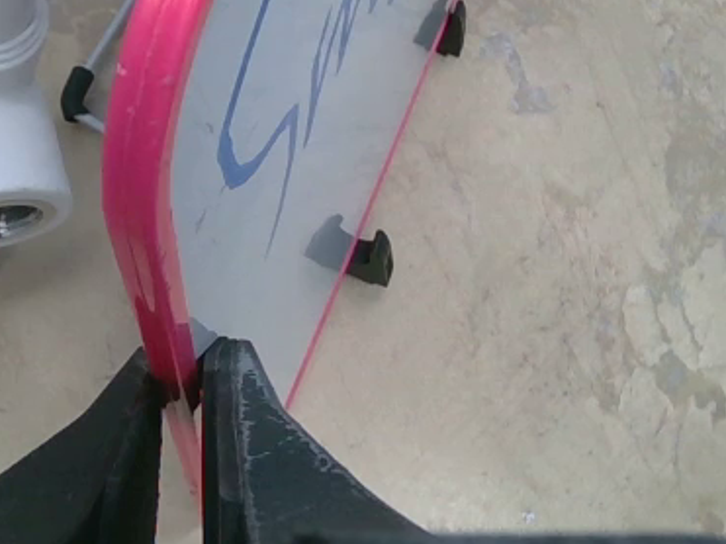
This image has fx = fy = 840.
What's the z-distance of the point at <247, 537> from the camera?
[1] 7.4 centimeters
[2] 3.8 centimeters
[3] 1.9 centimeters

1

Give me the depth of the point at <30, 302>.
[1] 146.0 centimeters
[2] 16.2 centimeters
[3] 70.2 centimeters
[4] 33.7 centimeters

4

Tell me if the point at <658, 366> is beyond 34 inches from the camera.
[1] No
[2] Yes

1

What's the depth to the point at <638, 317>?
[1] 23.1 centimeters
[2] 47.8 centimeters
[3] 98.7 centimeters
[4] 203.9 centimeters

2

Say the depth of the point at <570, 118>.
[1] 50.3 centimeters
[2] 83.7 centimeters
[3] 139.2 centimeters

1

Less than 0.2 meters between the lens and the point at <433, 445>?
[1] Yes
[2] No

2

